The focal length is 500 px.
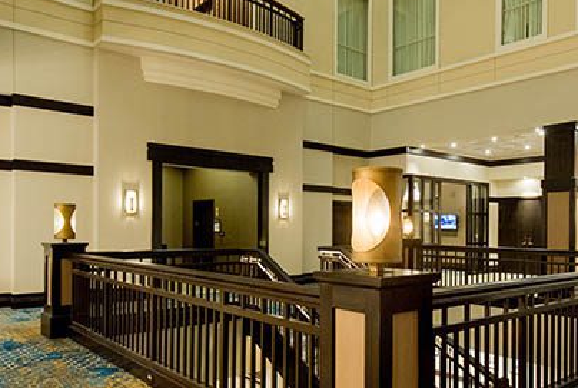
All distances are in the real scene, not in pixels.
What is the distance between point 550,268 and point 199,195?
816 cm

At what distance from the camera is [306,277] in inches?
366

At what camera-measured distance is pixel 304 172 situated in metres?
11.2

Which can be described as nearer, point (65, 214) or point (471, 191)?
point (65, 214)

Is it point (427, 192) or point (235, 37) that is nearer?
point (235, 37)

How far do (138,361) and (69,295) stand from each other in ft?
6.37

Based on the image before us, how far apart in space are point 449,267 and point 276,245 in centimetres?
340

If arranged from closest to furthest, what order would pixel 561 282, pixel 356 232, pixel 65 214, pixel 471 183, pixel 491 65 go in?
pixel 356 232
pixel 561 282
pixel 65 214
pixel 491 65
pixel 471 183

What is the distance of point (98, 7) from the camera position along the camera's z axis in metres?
8.17

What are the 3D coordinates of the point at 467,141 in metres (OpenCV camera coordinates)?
(3.74, -1.08, 10.34)

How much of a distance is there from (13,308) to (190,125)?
403 cm

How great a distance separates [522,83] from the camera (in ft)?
30.3

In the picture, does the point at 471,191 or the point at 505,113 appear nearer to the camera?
the point at 505,113

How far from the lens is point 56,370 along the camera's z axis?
440 cm

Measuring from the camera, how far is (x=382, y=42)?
39.7 feet

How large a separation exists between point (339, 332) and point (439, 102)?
31.0 ft

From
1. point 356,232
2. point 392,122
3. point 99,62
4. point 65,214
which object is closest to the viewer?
point 356,232

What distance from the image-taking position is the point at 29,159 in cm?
775

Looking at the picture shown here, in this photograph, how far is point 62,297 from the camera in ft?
18.5

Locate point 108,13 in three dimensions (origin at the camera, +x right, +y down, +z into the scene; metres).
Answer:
(-2.75, -2.74, 7.95)

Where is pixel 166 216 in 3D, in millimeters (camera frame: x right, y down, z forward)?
(-3058, 609, 12778)

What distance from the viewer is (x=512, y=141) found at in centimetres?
1150

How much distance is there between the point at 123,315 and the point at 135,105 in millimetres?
4734
